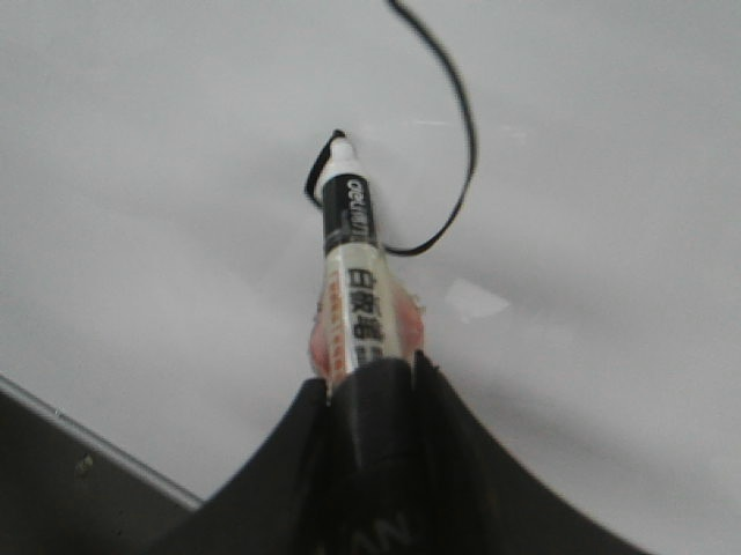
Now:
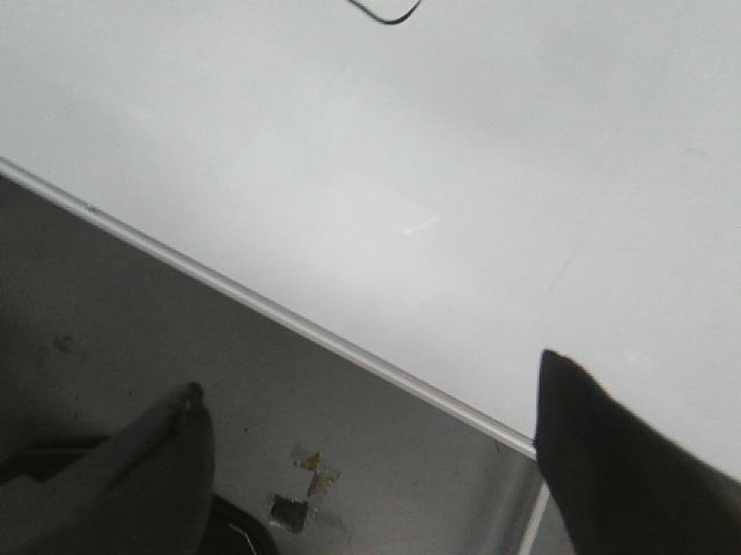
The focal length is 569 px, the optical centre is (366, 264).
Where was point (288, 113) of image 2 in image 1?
[263, 336]
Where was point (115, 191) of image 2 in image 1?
[69, 392]
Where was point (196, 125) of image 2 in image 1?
[146, 335]
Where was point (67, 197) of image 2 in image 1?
[21, 390]
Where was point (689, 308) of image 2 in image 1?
out of view
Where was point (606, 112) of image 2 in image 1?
out of view
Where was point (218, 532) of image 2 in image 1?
out of view
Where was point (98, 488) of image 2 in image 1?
on the gripper
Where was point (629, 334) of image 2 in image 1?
out of view
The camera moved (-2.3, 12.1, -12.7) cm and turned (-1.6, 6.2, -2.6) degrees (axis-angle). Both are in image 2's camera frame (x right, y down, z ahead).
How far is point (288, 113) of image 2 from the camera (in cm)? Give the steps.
In image 1: (263, 336)
Lens distortion: small
Without the rotation = (263, 336) rotated by (1.6, -6.2, 2.6) degrees = (195, 315)
Disparity in y = 315 - 113 = 202 px
Pixels from centre = 315 - 264 = 51 px
Depth = (focal length * move down - pixels from centre * move ahead) / disparity = (569 * 12.1 - 51 * (-12.7)) / 202 = (6884.9 - (-647.7)) / 202 = 7532.6 / 202 = 37.3 cm
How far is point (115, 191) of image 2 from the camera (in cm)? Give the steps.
In image 1: (69, 392)
Lens distortion: small
Without the rotation = (69, 392) rotated by (1.6, -6.2, 2.6) degrees = (-18, 367)
Disparity in y = 367 - 191 = 176 px
Pixels from centre = 367 - 264 = 103 px
Depth = (focal length * move down - pixels from centre * move ahead) / disparity = (569 * 12.1 - 103 * (-12.7)) / 176 = (6884.9 - (-1308.1)) / 176 = 8193 / 176 = 46.6 cm
